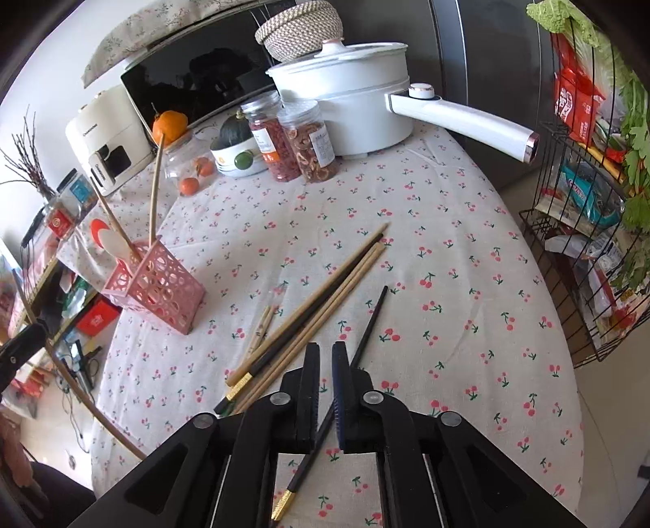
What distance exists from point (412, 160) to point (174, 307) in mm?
383

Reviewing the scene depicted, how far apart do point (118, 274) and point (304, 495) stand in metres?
0.30

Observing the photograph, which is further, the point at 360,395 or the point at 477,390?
the point at 477,390

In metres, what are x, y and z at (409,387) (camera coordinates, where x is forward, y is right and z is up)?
(0.176, 0.064, -0.079)

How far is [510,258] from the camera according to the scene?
0.21 m

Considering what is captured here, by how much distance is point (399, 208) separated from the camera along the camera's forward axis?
285 millimetres

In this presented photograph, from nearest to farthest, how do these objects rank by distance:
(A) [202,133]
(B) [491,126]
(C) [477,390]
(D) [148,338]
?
(C) [477,390]
(B) [491,126]
(D) [148,338]
(A) [202,133]

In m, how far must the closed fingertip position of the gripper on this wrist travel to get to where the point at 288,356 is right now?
0.10

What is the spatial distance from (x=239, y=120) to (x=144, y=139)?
379 millimetres

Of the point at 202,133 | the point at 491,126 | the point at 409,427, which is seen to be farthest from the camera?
the point at 202,133

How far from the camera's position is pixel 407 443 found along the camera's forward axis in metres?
0.06

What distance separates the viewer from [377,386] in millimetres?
184

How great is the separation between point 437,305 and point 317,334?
11.1cm

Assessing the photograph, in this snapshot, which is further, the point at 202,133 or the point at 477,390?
the point at 202,133

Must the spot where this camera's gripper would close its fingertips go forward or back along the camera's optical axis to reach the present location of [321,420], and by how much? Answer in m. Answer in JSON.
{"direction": "forward", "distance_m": 0.050}

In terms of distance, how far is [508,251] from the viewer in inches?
8.35

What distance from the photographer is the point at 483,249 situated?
0.22m

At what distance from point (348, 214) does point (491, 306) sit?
195 mm

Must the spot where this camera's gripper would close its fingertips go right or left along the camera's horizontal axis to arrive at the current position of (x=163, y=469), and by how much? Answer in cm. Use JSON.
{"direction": "left", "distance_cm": 4.7}

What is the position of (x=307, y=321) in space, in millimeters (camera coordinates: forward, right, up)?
(232, -19, -33)

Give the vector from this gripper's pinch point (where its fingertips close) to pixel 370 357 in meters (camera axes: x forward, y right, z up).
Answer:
(0.070, 0.035, -0.022)

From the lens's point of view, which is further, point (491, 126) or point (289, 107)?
point (289, 107)

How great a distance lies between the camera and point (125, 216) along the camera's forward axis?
0.53 meters

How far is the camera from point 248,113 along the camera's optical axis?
0.930 ft

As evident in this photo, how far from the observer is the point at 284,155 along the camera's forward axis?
1.119 ft

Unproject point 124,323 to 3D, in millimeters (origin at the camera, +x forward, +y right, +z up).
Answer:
(306, -328, -60)

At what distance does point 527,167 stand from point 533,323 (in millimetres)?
833
